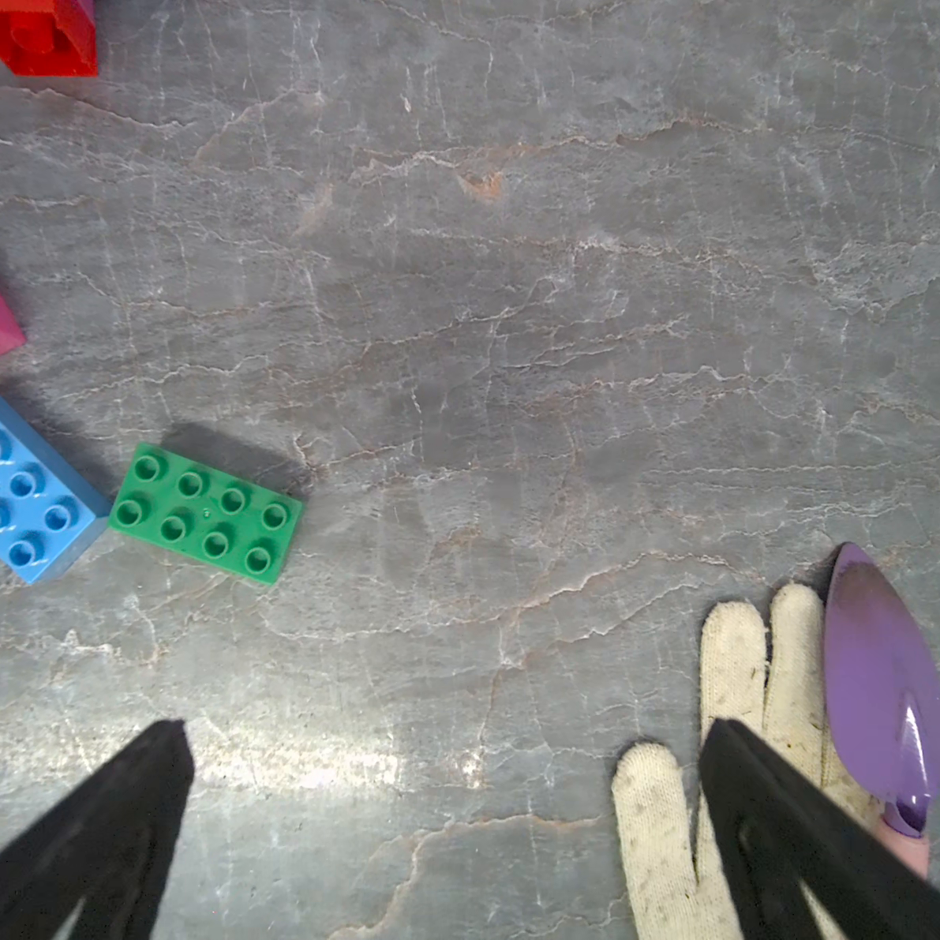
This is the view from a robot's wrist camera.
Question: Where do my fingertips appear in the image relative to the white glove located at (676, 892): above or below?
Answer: Above.

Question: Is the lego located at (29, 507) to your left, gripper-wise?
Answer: Yes.

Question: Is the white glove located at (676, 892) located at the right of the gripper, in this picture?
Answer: Yes.

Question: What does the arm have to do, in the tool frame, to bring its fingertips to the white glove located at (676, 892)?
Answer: Right by 4.0 inches, down by 7.0 inches, forward by 2.6 inches.

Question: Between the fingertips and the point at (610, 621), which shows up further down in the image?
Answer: The fingertips.

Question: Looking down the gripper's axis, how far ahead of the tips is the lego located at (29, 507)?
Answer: Approx. 3.9 inches.

